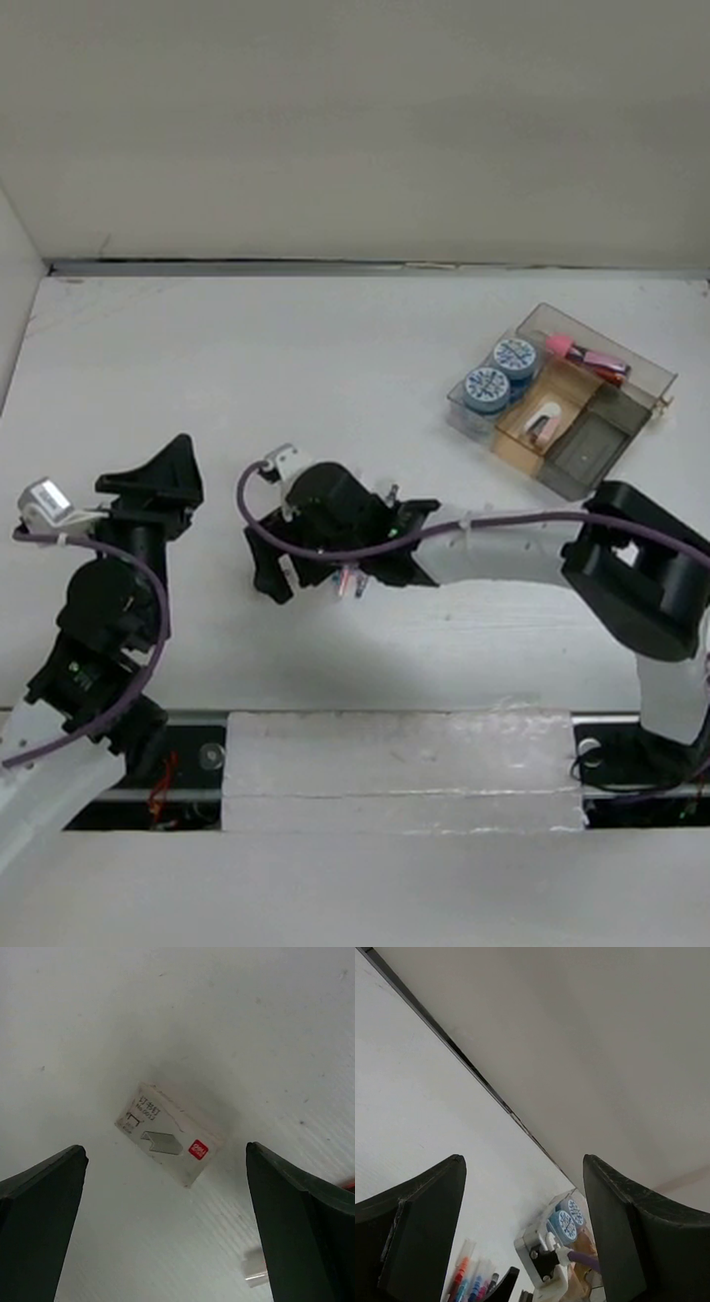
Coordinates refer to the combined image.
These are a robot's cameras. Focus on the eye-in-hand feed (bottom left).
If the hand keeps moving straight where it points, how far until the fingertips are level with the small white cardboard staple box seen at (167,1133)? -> Something like 16 millimetres.
